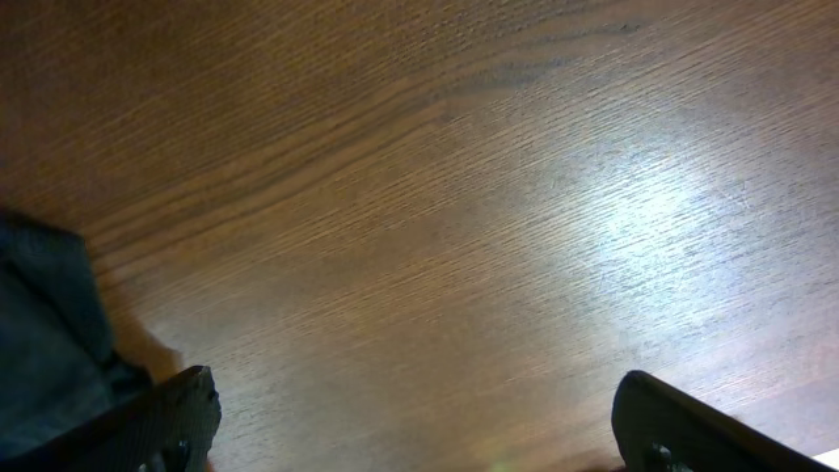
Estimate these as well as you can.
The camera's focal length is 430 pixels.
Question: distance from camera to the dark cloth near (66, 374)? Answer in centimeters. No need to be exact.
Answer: approximately 26 centimetres

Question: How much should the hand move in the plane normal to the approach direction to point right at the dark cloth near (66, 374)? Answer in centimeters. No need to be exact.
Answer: left by 22 centimetres, down by 12 centimetres

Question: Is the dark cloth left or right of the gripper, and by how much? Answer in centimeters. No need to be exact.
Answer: left by 22 centimetres

